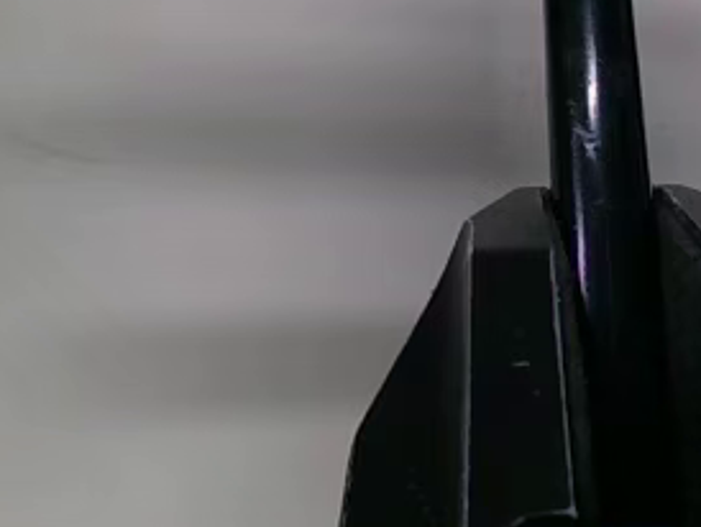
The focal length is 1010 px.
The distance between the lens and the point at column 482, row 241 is 8.0 cm.
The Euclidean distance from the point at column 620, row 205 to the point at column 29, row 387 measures 11.0 cm.
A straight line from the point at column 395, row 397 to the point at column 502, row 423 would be 0.8 cm long.
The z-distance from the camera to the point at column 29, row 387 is 16.7 cm.
